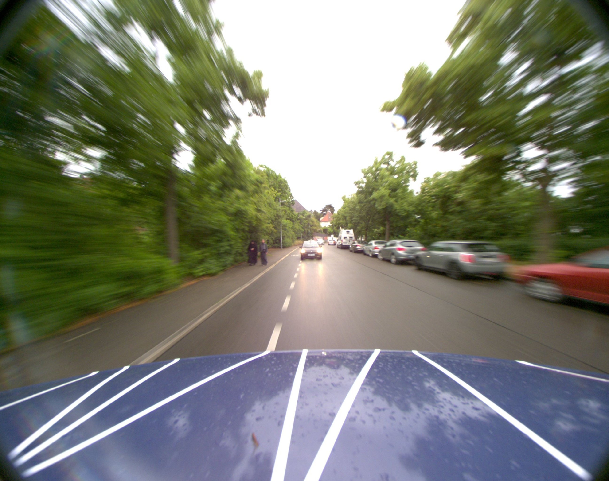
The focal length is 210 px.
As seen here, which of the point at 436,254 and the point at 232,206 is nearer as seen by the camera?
the point at 436,254

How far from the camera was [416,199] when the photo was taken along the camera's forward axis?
1867 cm

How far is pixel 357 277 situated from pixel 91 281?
7871 millimetres

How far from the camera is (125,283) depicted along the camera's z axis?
512 cm

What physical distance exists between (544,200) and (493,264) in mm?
2618

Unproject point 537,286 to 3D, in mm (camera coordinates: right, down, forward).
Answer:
(5534, 1036, 5111)

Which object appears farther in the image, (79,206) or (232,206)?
(232,206)

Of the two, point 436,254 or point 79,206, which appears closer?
point 79,206

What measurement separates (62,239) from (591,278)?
379 inches

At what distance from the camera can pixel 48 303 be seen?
345 centimetres

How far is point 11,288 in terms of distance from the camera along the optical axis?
2725 mm

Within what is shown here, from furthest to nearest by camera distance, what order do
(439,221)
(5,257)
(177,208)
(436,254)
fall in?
(439,221), (436,254), (177,208), (5,257)

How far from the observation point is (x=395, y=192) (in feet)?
66.4

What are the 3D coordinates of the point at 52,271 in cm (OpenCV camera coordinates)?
(-424, 47, 358)

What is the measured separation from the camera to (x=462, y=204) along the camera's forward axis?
17343 millimetres

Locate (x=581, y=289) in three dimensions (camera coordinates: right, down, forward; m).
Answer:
(5.51, 0.93, 4.27)

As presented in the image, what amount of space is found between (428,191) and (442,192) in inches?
50.4

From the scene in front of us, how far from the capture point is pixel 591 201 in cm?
970

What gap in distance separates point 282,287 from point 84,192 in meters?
5.50

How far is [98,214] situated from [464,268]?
10.1m

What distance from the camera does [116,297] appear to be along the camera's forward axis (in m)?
4.53

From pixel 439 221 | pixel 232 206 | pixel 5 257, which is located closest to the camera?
pixel 5 257

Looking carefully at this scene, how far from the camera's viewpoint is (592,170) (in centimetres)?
599
